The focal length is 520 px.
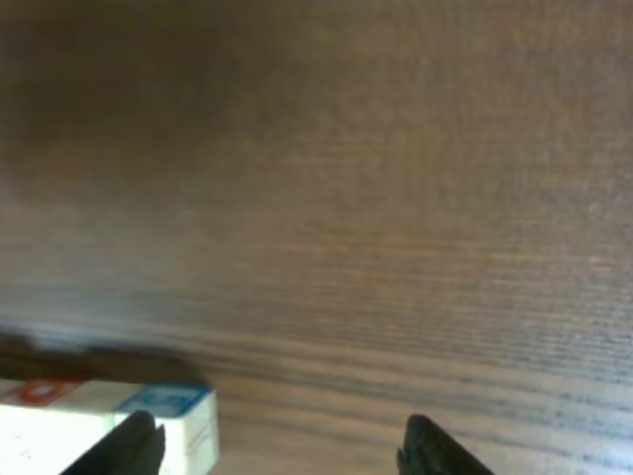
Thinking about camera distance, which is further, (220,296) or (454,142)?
(220,296)

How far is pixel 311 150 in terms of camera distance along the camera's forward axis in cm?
18.8

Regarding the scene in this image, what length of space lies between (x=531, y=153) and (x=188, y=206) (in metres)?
0.124

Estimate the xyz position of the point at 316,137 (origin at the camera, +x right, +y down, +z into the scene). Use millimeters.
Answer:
(0, -36, 188)

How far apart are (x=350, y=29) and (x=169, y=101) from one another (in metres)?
0.074

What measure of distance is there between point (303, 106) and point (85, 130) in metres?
0.094

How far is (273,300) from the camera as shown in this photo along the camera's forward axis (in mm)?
198

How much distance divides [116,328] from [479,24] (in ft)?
0.591

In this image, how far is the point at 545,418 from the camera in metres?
0.179

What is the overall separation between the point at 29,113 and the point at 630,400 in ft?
0.824

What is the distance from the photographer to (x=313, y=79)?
18.6cm

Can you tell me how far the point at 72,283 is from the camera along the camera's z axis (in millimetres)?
219

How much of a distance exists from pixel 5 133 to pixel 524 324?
22.3cm

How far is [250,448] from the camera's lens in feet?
0.679

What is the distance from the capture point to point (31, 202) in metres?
0.220

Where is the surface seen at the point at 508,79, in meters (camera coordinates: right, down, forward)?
(0.061, -0.050, 0.171)

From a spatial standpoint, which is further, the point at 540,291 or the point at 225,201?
the point at 225,201

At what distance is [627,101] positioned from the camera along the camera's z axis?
16.4 cm

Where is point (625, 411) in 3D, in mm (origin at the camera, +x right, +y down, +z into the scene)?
(99, 56, 173)

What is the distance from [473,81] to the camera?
17.4 cm
